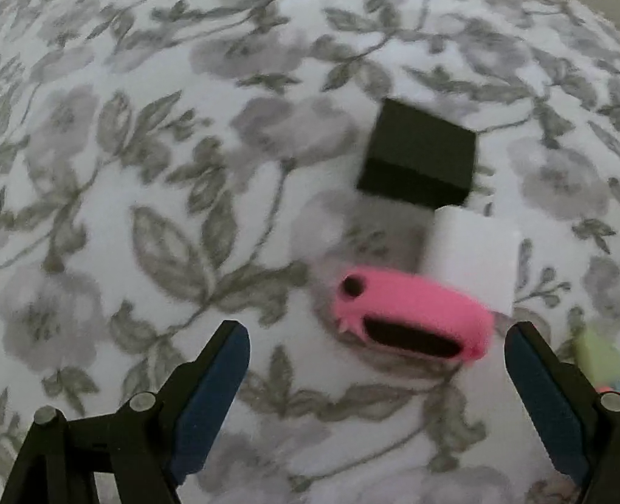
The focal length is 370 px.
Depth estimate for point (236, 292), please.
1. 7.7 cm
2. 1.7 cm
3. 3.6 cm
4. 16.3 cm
4. 16.3 cm
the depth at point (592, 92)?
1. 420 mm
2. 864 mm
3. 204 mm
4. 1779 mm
3. 204 mm
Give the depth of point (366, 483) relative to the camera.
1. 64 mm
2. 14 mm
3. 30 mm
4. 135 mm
4. 135 mm
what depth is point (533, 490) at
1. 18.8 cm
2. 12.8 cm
2. 12.8 cm
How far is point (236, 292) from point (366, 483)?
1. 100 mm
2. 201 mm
1. 100 mm
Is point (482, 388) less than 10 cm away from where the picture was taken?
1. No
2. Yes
1. No
